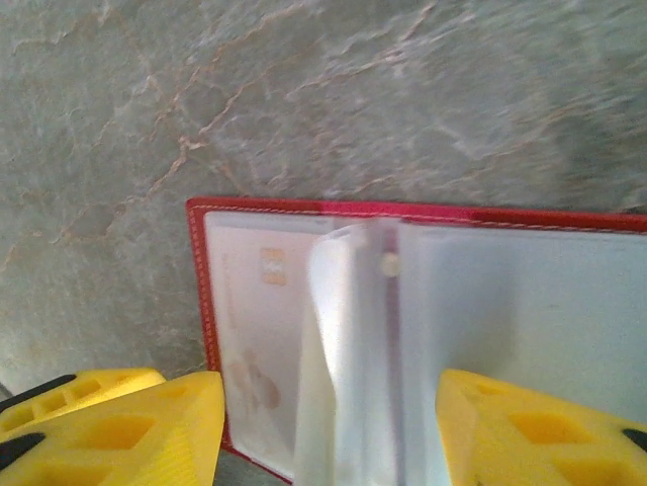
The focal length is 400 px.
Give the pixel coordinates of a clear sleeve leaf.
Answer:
(339,334)

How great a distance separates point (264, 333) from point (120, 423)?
0.204ft

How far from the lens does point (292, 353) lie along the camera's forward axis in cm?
12.6

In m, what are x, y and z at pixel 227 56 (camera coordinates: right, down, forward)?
(-0.032, -0.058, 0.125)

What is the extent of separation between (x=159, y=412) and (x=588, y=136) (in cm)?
9.7

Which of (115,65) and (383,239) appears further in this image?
(115,65)

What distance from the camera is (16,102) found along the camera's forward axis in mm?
221

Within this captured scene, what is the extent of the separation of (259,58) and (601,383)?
4.78 inches

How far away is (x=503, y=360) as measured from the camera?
95 millimetres

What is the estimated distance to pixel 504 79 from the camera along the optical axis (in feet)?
0.271

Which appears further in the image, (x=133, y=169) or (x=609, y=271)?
(x=133, y=169)

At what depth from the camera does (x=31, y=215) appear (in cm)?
24.5

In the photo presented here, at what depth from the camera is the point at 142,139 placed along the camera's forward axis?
0.528ft

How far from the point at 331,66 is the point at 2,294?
1.142 ft

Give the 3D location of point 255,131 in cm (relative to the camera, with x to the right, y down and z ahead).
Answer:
(-2.3, -3.4, 12.5)

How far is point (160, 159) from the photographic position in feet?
0.514

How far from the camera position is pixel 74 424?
67 millimetres

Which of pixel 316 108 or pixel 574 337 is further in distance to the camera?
pixel 316 108
